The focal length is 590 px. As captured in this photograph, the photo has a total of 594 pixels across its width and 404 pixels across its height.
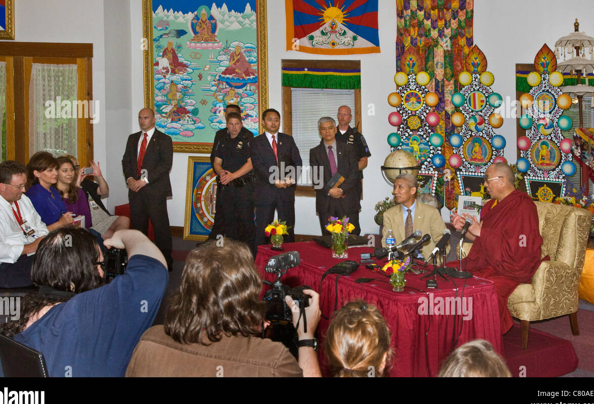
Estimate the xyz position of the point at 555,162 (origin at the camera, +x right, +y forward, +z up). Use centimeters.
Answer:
(330, 759, 51)

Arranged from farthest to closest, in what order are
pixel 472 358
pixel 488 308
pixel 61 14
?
pixel 61 14 > pixel 488 308 > pixel 472 358

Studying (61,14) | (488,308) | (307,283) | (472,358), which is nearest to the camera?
(472,358)

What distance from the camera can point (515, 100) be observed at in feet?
25.3

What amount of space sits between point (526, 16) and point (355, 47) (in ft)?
7.28

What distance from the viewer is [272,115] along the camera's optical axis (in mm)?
6160

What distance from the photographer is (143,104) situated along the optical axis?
318 inches

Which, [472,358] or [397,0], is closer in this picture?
[472,358]

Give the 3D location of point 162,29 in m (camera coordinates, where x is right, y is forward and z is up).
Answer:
(-1.81, 7.97, 2.32)

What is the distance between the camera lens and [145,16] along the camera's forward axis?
7.95 meters

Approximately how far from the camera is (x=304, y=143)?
798 centimetres

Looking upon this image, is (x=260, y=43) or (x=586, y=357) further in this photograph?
(x=260, y=43)

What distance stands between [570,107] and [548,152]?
2.46 feet

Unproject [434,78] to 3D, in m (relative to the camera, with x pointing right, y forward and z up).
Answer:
(1.78, 7.68, 1.60)

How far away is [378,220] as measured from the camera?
24.2 ft

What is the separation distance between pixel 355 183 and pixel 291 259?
3568 mm

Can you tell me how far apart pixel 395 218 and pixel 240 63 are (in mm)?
4235

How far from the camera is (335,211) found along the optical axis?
6138 millimetres

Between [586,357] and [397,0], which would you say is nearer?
[586,357]

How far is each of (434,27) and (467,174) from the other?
75.5 inches

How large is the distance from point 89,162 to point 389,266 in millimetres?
4988

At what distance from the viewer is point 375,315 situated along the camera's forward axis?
73.6 inches

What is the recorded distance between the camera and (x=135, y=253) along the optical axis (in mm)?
2117
